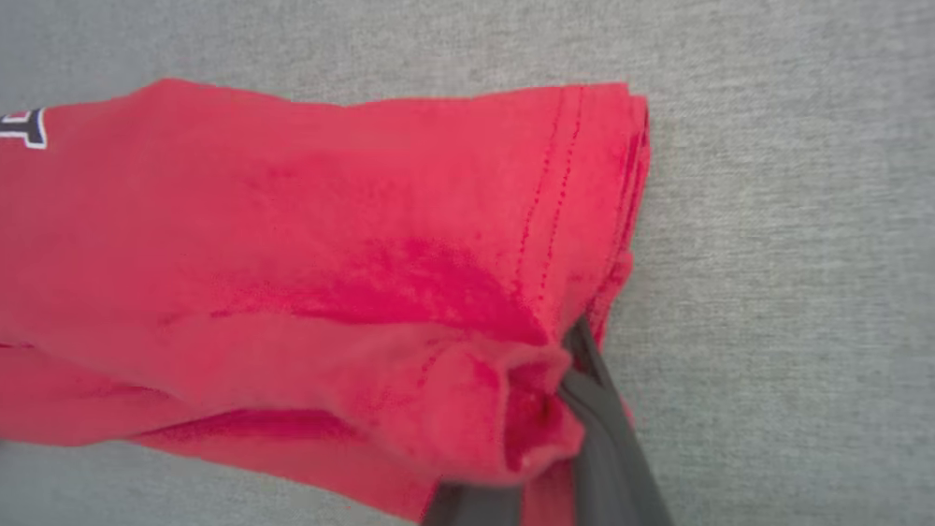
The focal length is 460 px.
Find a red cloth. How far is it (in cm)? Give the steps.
Location: (266, 284)
Endpoints: (286, 477), (290, 102)
Apparent span = √((290 − 286)² + (477 − 102)²) = 375 px
True span ≈ 12.1 cm
Depth = focal length × true span / apparent span = 460 × 12.1 / 375 = 14.8 cm
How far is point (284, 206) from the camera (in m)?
0.135
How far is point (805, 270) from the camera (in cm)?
11.5
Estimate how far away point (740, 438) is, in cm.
11.8
